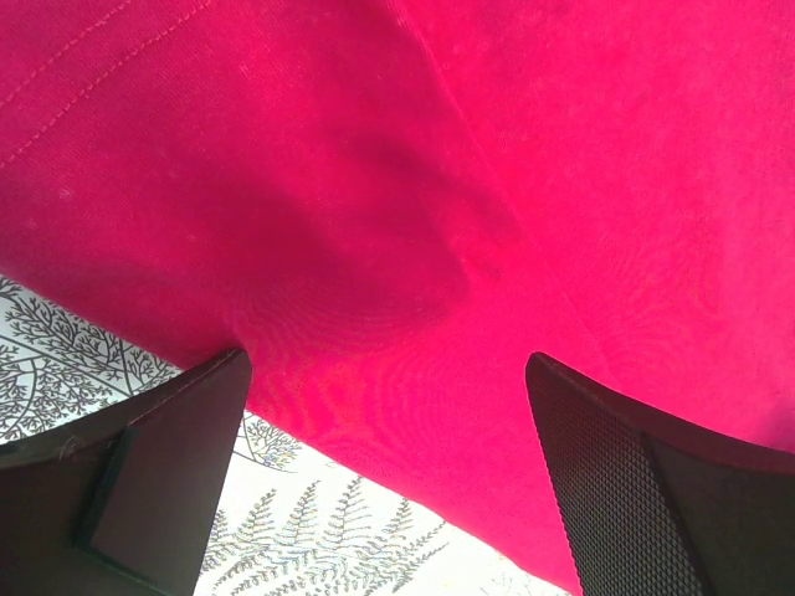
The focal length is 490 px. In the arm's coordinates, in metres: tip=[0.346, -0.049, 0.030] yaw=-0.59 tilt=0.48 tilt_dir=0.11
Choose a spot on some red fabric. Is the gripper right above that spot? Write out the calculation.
Red fabric: pixel (393, 198)
Going straight down, the gripper lands at: (365, 331)
Offset right in the picture ≈ 0.009 m
Offset up in the picture ≈ 0.046 m
Picture right, in the arm's axes = (cos(yaw), sin(yaw)) = (cos(-0.59), sin(-0.59)) = (0.831, -0.556)
Picture up, in the arm's axes = (-sin(yaw), cos(yaw)) = (0.556, 0.831)
Move = offset right · picture right + offset up · picture up = 0.009 · (0.831, -0.556) + 0.046 · (0.556, 0.831) = (0.033, 0.033) m
New position = tip + move = (0.346, -0.049) + (0.033, 0.033) = (0.379, -0.016) m
Length of the move = √(0.033² + 0.033²) = 0.047 m
Lined up (within 0.02 m)? 0.047 ≥ 0.02, so no
